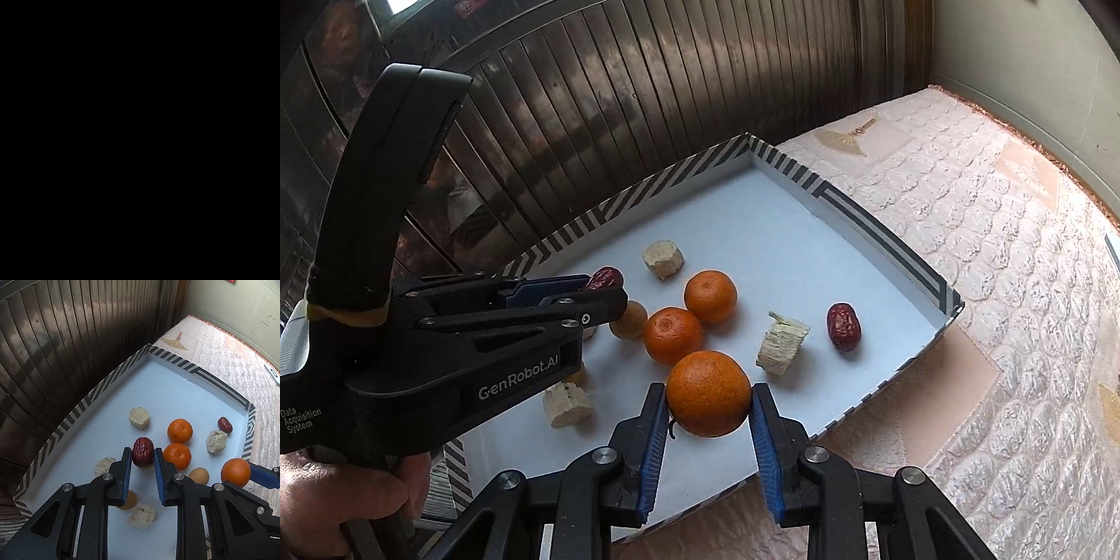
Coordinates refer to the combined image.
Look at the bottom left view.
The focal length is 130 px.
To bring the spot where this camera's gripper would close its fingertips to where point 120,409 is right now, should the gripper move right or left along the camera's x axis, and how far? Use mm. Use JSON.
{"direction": "left", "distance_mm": 30}

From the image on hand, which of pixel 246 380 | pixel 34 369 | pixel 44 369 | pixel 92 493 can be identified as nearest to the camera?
pixel 92 493

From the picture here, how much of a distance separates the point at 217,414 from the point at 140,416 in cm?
13.2

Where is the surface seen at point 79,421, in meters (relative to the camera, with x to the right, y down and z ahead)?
(-0.081, 0.003, 0.166)

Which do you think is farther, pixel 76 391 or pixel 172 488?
pixel 76 391

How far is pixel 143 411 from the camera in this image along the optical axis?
6.75 inches

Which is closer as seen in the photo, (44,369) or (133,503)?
(133,503)

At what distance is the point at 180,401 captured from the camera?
201 millimetres

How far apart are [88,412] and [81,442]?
43 millimetres

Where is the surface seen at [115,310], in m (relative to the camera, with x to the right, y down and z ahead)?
(-0.062, -0.277, 0.244)

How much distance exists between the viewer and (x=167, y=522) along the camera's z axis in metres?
0.124

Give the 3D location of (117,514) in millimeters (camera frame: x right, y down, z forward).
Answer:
(-28, 113, 127)

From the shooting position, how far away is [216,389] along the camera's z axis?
200 millimetres

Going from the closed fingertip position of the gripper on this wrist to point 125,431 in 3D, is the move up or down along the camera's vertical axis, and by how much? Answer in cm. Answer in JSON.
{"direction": "up", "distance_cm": 2.0}

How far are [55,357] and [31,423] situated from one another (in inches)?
5.00

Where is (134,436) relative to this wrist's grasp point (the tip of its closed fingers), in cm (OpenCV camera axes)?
(-0.8, -1.3, 4.2)

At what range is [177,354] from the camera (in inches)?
10.32

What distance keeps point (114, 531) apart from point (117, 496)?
10.4 cm

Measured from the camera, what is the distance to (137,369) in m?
0.223

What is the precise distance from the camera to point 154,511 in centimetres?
11.6

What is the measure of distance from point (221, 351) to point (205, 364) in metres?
0.127

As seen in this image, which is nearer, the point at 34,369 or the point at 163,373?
the point at 34,369

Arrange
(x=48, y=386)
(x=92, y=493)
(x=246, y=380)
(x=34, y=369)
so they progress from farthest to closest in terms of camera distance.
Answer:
(x=246, y=380)
(x=48, y=386)
(x=34, y=369)
(x=92, y=493)

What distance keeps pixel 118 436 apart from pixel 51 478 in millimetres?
114

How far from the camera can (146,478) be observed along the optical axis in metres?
0.149

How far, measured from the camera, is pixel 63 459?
152mm

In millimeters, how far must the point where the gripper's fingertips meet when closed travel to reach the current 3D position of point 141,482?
43
